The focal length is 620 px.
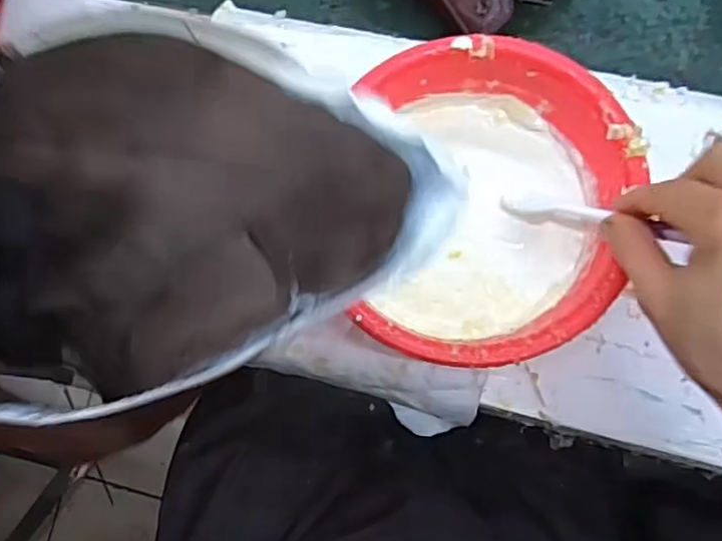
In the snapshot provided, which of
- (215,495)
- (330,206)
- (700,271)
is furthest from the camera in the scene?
(215,495)

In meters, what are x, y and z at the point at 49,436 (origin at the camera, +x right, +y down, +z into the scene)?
(-0.594, 0.316, 1.069)

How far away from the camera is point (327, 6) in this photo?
0.521m

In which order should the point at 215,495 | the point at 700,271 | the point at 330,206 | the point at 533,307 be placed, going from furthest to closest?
the point at 215,495, the point at 533,307, the point at 700,271, the point at 330,206

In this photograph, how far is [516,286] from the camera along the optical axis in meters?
0.418

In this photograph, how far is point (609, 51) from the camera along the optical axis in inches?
20.49

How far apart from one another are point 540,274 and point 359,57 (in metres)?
0.203

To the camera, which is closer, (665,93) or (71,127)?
(71,127)

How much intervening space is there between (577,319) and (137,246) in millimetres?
249

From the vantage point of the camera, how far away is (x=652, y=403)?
437mm

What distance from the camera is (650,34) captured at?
1.716 ft

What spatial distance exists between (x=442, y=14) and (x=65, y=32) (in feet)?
1.148

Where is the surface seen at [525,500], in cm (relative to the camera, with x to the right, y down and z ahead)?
(12.1, 17.6, 47.5)

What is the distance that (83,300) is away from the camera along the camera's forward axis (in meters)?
0.253

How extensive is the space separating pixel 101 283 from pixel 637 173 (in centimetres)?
30.5

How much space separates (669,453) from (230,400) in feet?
1.087

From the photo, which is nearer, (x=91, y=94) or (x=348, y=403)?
(x=91, y=94)

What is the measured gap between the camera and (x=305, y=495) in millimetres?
468

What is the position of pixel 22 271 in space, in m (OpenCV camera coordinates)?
(-0.140, 0.000, 0.236)

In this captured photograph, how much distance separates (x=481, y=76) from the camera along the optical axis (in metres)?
0.411

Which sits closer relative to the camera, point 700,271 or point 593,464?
point 700,271

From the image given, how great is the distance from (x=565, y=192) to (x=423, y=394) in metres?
0.159

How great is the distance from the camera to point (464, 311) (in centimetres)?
41.1
